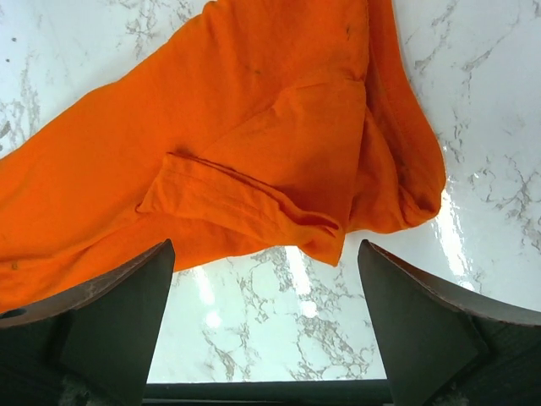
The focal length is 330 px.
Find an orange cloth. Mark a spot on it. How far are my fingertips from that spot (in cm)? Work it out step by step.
Where the fingertips would meet: at (264, 250), depth ≈ 14.9 cm
Orange cloth: at (256, 135), depth ≈ 23.5 cm
Forward = object depth - fingertip depth = 23.5 - 14.9 = 8.6 cm
Right of the fingertips ≈ -0.7 cm
Down from the fingertips ≈ -6.9 cm
Total distance = √(forward² + right² + down²) = √(8.6² + (-0.7)² + (-6.9)²) = 11.0 cm
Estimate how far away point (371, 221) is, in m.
0.216
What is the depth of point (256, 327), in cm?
28.2
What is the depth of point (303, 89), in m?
0.210
